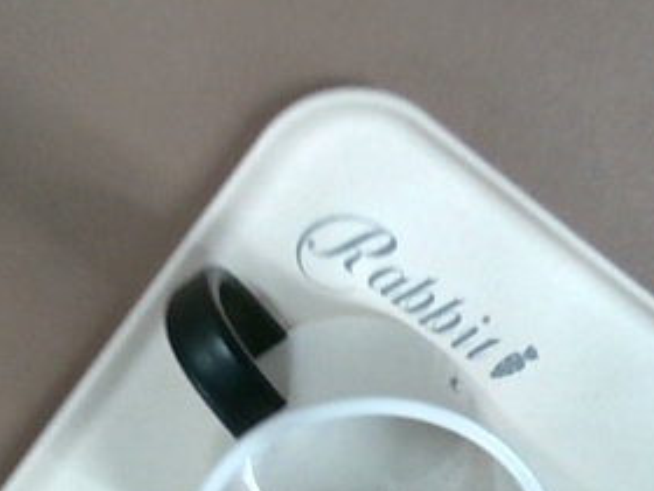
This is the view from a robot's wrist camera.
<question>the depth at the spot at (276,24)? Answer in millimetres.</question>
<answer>That's 275 millimetres.</answer>
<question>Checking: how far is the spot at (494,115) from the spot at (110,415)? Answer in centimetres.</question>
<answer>Roughly 15.6 centimetres.</answer>
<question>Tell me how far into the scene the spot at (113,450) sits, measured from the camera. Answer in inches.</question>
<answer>The depth is 11.7 inches.</answer>
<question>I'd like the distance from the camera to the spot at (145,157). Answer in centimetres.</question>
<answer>It's 28.2 centimetres away.</answer>
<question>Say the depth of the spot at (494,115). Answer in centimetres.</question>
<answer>It's 28.4 centimetres away.</answer>
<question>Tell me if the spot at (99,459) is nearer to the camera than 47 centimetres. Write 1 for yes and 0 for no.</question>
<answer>1</answer>
